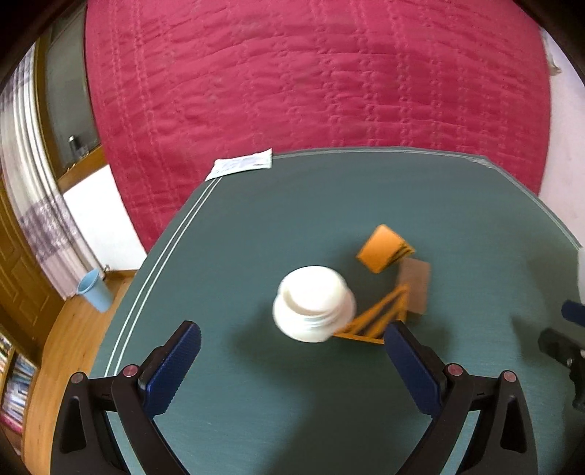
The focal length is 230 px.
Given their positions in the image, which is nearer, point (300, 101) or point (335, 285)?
point (335, 285)

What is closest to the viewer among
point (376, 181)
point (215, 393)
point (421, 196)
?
point (215, 393)

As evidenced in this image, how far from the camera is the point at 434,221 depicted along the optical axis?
0.808ft

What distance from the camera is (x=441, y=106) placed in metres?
0.42

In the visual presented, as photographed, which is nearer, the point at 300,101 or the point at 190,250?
the point at 190,250

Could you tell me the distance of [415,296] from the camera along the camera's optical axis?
6.18 inches

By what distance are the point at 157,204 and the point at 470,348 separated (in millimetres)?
818

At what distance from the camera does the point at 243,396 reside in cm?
13.1

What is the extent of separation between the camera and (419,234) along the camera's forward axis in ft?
0.77

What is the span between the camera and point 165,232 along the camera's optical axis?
0.31 meters

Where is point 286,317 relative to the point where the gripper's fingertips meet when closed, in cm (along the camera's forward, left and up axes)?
(3.5, 0.5, -1.1)

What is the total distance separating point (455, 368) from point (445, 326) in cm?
10.5

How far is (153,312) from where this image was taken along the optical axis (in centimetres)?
19.6

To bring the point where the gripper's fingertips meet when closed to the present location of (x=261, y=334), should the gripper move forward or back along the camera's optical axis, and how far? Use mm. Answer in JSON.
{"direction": "forward", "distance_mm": 39}

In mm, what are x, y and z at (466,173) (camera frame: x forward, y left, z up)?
(353, -368, 178)

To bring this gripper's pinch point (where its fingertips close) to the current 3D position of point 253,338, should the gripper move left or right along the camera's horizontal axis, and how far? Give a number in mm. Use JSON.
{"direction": "left", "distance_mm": 32}

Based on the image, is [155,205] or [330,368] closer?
[330,368]

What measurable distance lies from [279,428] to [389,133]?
2.082 ft

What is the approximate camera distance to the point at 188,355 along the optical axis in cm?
9.0

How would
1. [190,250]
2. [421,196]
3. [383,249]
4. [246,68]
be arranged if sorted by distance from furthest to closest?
1. [246,68]
2. [421,196]
3. [190,250]
4. [383,249]

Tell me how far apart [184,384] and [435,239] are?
287 mm

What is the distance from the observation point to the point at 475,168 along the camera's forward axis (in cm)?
37.2

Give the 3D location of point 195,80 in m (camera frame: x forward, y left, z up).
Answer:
(0.407, 0.257, 0.456)

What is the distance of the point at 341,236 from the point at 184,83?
1.896 feet

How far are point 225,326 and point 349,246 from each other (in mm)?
147

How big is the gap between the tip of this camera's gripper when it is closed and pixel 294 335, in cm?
4.0

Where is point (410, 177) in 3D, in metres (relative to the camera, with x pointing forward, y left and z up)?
(0.344, -0.206, 0.141)
